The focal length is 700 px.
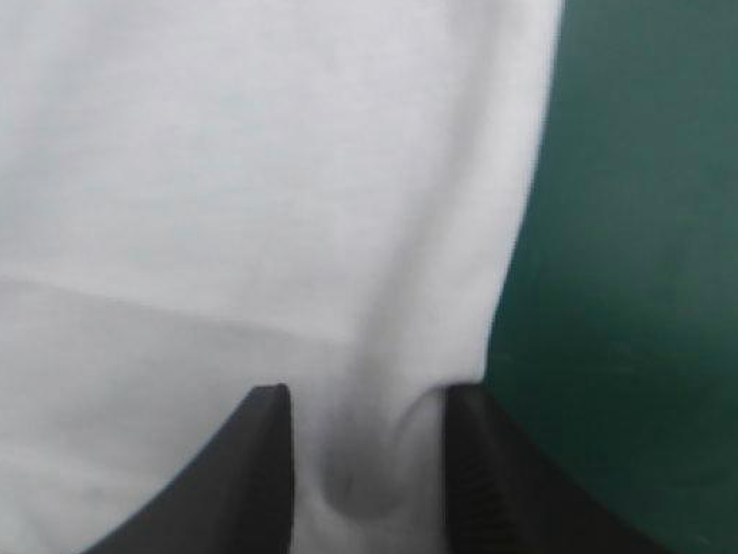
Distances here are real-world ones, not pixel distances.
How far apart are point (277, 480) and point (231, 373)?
0.094 feet

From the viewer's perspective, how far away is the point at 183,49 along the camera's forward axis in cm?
11.6

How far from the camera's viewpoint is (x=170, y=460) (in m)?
0.133

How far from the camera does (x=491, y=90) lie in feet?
0.362

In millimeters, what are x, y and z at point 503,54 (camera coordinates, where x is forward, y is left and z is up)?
(109, -21, 34)

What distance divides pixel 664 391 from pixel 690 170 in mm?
36

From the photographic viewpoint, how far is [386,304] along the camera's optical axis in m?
0.123

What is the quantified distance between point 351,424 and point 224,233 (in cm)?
4.1

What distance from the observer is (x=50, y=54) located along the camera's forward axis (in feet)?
0.389

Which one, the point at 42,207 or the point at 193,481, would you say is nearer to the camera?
the point at 193,481

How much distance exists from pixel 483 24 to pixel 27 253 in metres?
0.089

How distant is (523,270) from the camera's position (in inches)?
4.60

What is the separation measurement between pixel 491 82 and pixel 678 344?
0.052 metres

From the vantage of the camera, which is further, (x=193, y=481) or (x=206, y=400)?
(x=206, y=400)

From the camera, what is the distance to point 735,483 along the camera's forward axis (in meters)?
0.120

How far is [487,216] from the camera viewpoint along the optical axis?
0.114m

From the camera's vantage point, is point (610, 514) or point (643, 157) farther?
point (643, 157)

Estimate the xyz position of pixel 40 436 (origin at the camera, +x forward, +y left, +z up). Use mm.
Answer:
(136, 63, -30)

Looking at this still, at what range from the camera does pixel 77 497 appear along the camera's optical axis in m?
0.138

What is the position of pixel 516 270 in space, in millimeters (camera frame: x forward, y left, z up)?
(117, -24, 1)
